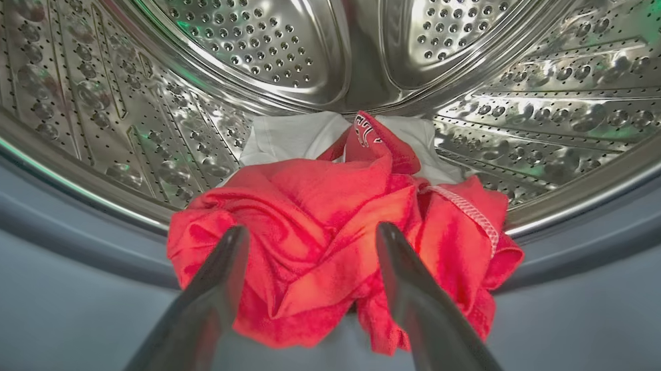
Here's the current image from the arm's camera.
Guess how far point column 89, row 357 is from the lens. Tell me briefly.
Somewhere near 11.9 centimeters.

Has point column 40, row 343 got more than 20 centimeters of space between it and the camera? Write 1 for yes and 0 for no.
0

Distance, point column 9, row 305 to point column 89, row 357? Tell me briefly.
Looks like 3.6 centimeters.

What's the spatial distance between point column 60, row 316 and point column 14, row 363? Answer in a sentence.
The distance is about 2.1 centimeters.

